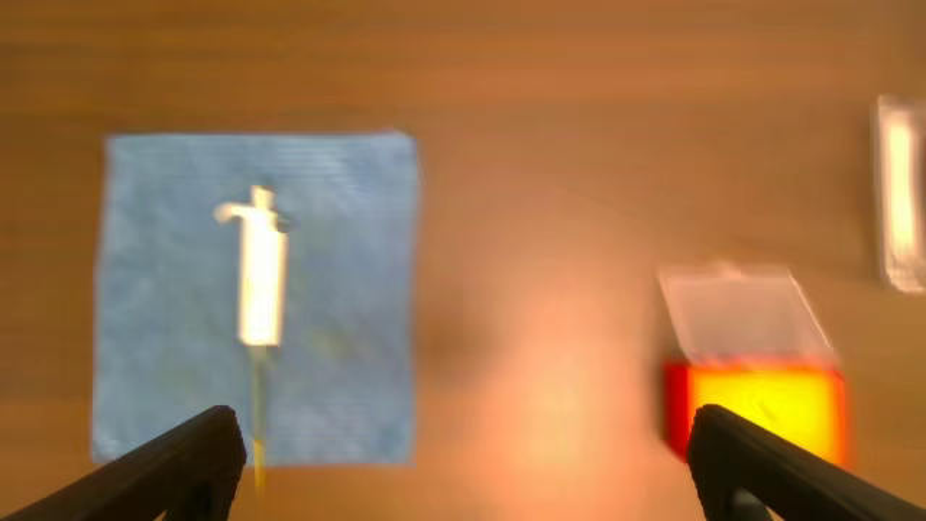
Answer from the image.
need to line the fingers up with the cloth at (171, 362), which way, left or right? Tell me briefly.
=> Going by the photo, left.
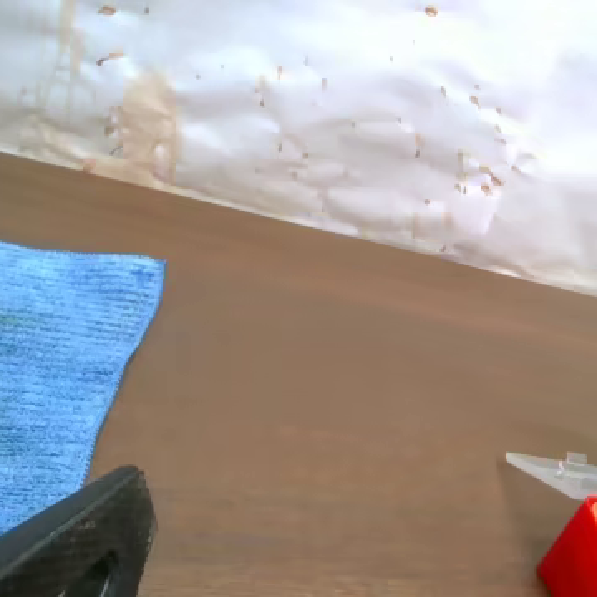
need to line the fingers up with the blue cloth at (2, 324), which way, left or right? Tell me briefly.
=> Going by the photo, left.
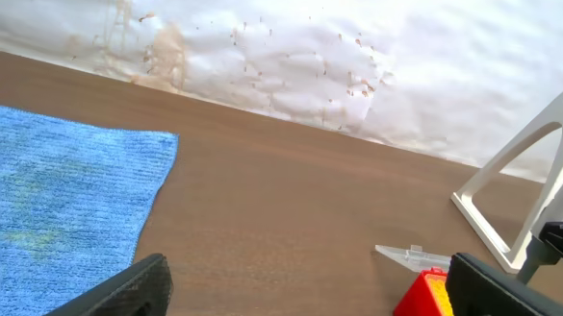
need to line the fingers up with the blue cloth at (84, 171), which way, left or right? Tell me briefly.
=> Going by the photo, left.
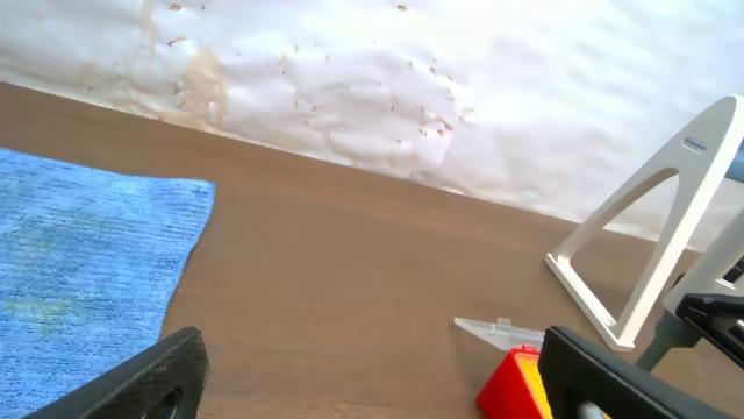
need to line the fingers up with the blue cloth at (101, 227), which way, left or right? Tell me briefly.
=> Going by the photo, left.
